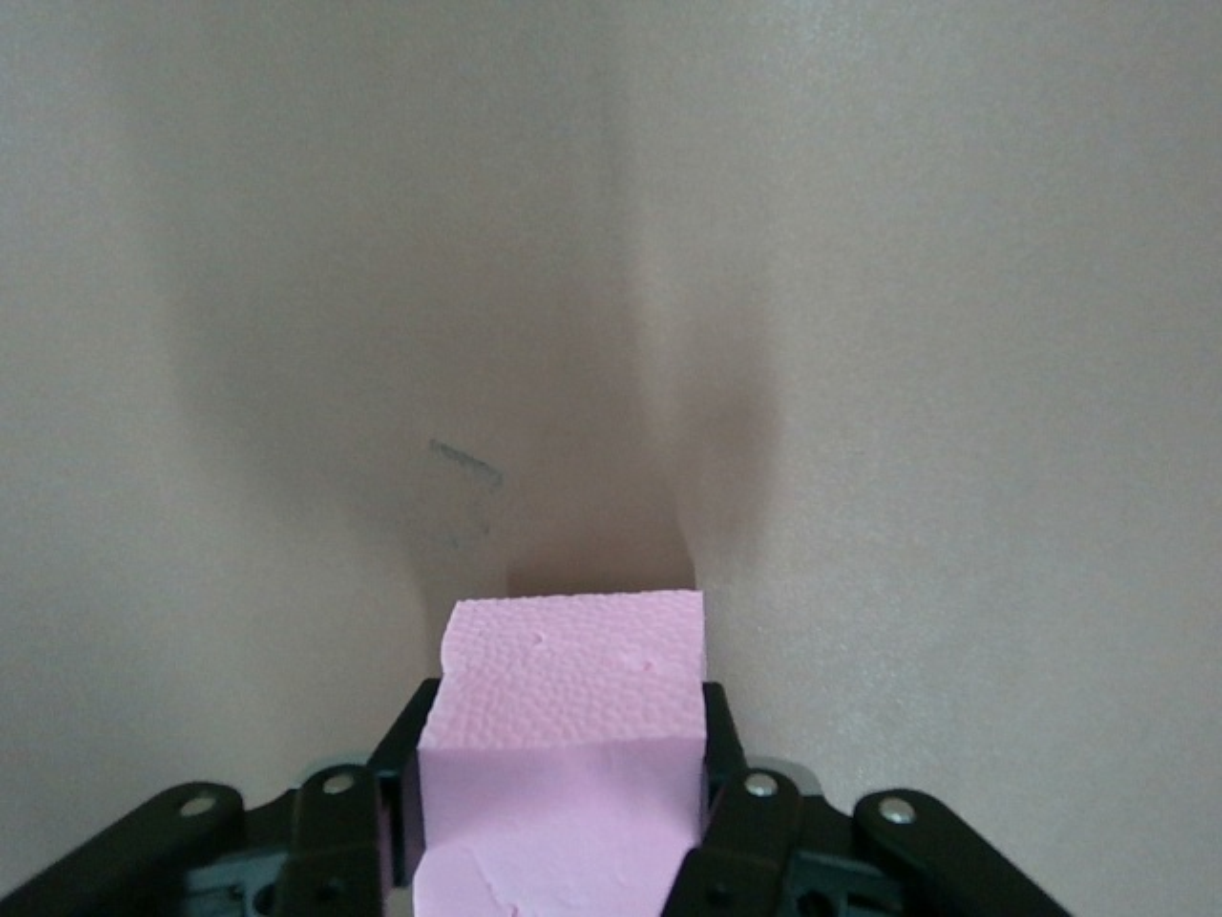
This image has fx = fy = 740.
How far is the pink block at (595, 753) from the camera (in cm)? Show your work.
Real size ≈ 4.8 cm
Opposite edges: (421, 753), (701, 753)
Size in the image = 701 − 421 = 280 px
Depth = focal length × real size / size in the image = 740 × 4.8 / 280 = 12.7 cm
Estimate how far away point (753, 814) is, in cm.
10.8
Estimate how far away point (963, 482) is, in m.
0.171
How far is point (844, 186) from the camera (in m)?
0.159
